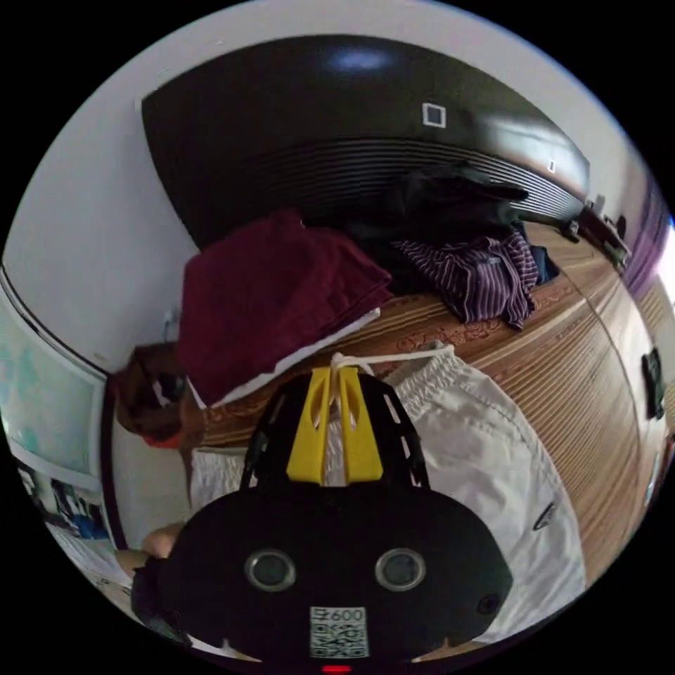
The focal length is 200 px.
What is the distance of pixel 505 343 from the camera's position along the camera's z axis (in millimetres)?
311

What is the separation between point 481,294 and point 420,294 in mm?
133

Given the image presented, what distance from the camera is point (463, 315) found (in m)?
0.346

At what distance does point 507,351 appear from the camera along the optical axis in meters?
0.301

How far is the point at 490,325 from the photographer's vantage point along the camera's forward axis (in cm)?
33.8

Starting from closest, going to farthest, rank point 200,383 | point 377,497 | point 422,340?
point 377,497 → point 200,383 → point 422,340

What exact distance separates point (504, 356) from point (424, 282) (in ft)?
0.766

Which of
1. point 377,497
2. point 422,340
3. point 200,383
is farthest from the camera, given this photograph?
point 422,340

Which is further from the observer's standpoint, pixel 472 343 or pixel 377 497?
pixel 472 343

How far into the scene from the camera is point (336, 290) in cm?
28.9

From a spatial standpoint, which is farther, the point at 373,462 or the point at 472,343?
the point at 472,343

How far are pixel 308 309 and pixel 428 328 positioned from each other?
0.765 feet

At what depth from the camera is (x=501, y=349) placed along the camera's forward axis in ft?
1.000

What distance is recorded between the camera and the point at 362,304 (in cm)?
28.9

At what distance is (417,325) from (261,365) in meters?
0.290

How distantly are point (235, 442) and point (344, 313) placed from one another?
0.904 feet

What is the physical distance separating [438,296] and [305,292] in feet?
0.971

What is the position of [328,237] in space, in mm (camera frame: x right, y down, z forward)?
(-12, -190, 319)

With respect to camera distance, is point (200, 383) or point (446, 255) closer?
point (200, 383)

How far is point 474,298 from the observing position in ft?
1.080

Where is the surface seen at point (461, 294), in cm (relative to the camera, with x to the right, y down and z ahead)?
(25.6, -10.2, 34.6)

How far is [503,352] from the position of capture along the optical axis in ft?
0.989

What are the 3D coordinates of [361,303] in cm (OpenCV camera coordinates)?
(3.9, -6.2, 28.8)
